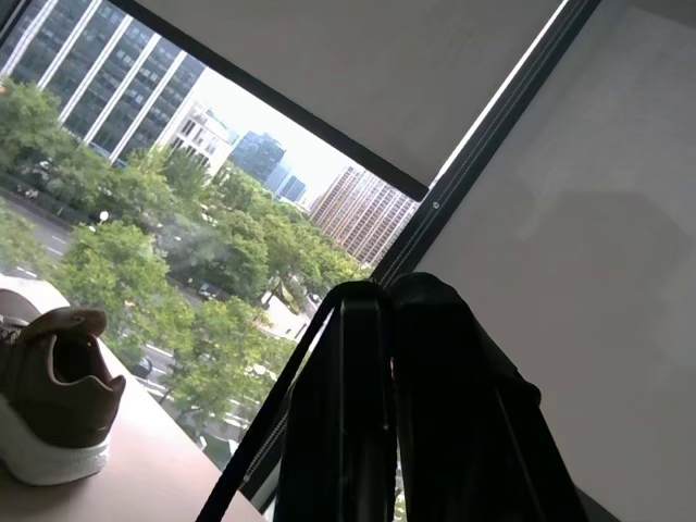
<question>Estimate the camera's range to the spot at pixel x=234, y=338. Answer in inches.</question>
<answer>36.1 inches.</answer>
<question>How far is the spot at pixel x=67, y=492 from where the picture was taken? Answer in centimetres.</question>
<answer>37.4 centimetres.</answer>
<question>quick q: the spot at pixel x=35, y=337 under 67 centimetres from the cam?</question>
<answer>Yes.</answer>
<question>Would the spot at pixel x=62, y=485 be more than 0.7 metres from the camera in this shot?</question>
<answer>No.</answer>
